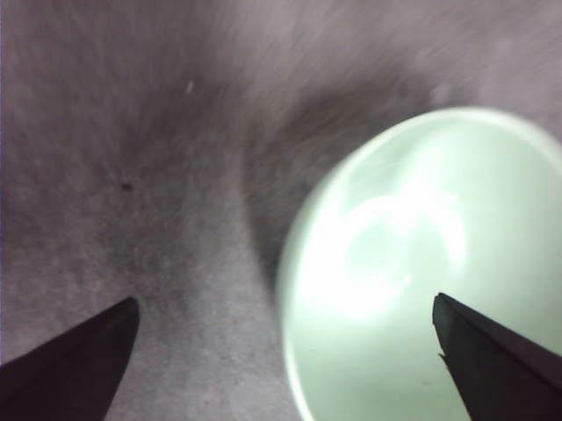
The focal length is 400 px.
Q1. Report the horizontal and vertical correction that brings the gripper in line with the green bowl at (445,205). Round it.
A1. Right 7 cm / up 1 cm.

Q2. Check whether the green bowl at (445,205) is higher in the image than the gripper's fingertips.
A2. Yes.

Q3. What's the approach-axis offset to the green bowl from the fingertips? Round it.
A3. 8 cm.

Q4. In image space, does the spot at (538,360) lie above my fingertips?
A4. No.

